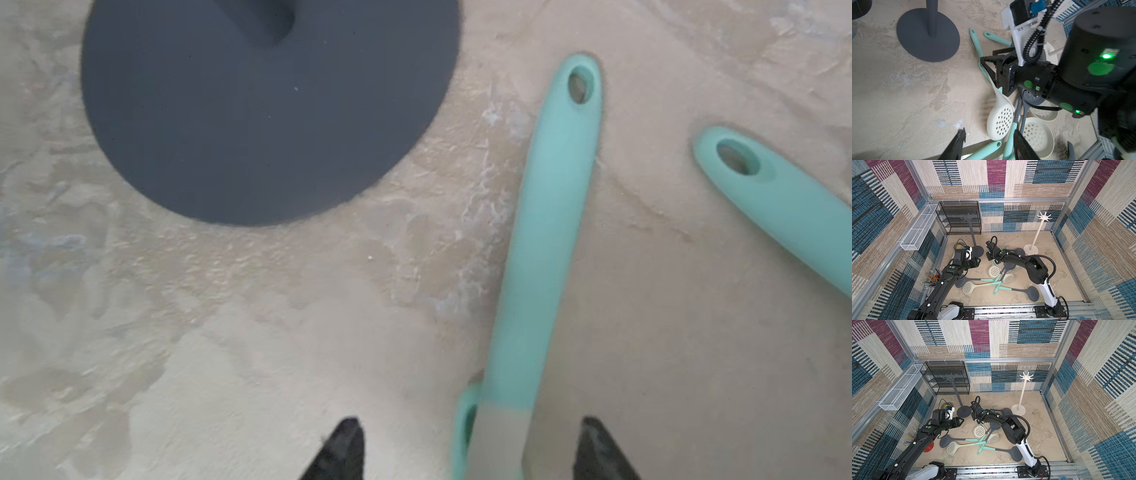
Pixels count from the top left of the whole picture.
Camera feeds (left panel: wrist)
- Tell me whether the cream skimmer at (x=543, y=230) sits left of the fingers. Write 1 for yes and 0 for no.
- 0
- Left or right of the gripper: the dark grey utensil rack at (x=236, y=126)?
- left
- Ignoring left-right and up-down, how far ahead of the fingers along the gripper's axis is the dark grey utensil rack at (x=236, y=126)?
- 3.9 inches
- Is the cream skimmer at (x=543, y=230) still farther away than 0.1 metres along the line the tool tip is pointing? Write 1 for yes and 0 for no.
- 0
